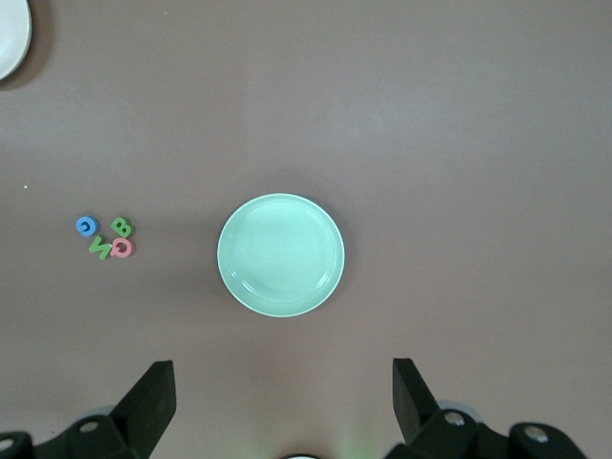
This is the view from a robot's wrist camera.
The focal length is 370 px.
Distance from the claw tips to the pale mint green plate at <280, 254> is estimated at 17.1 in.
